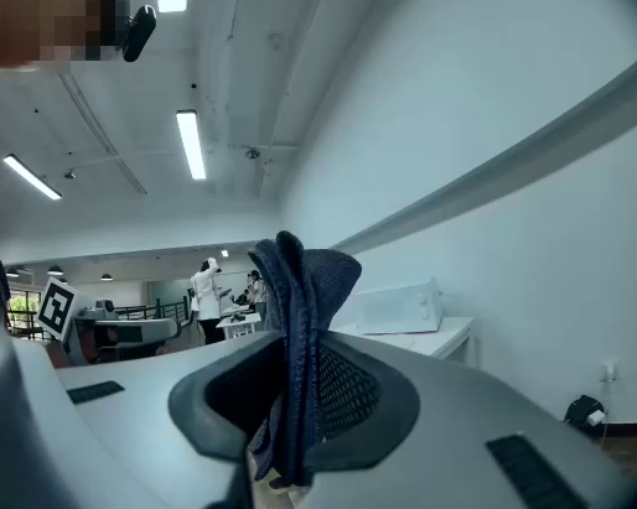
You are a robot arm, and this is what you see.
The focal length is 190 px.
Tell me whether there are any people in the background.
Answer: Yes, there are people in the background.
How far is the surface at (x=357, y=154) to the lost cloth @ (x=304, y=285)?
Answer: 5.7 feet
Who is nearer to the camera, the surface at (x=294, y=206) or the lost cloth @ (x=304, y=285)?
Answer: The lost cloth @ (x=304, y=285)
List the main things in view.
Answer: A dark blue cloth, a gripper, a white box-shaped appliance, white tables, a black-and-white square marker, people, ceiling lights and a wall outlet with something plugged in are in view.
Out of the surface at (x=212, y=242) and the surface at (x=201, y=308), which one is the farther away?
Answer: The surface at (x=212, y=242)
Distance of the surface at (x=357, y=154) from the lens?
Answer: 5.0 feet
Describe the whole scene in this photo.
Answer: A gripper holds a folded dark blue cloth upright in a large indoor room with pale walls and long ceiling lights. A white box-shaped appliance sits on a white table beside the wall. In the background, people stand near a table, and a black-and-white square marker is visible on the left.
